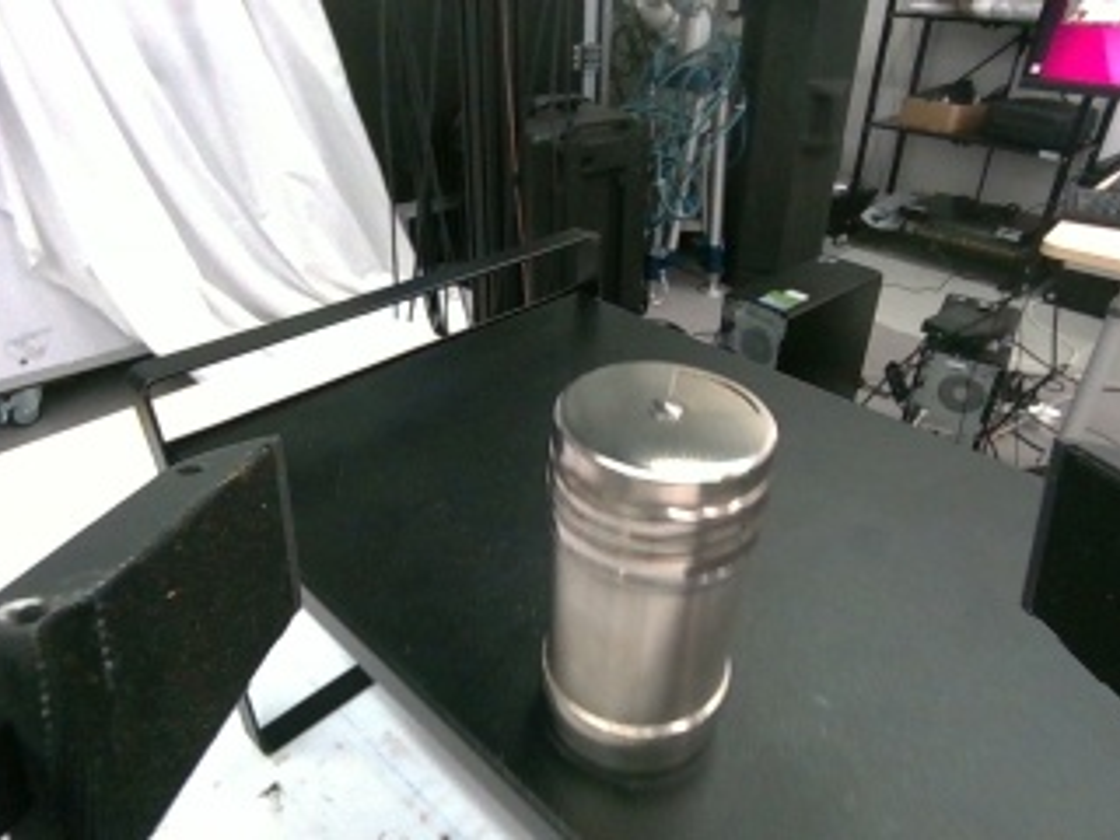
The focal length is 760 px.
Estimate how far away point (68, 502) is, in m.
0.46
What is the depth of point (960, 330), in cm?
146.3
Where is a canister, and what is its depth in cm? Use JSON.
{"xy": [659, 565], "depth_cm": 13.2}
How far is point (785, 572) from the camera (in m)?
0.22
